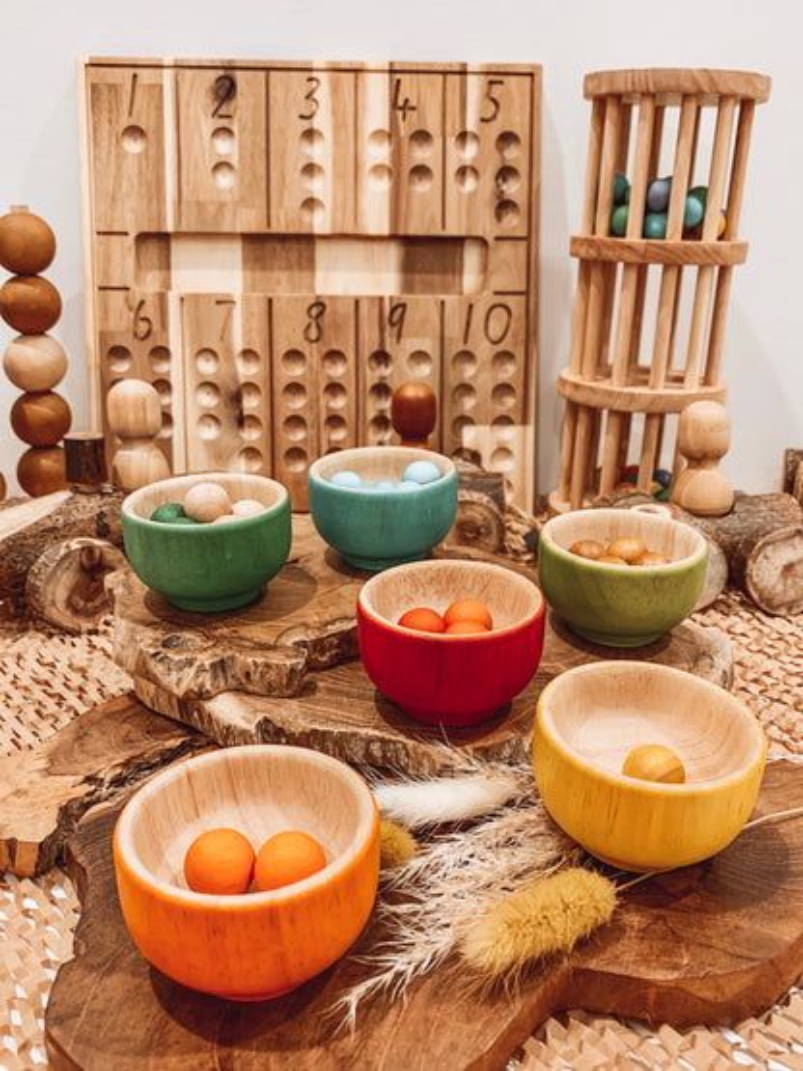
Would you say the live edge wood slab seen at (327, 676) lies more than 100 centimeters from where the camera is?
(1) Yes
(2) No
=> (2)
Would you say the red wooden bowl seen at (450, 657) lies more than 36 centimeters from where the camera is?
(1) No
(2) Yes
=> (2)
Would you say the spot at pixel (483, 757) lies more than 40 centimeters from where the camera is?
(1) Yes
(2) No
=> (1)
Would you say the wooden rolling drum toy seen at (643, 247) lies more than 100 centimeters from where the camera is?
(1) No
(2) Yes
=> (1)
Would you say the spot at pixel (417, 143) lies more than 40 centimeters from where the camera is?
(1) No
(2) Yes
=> (2)
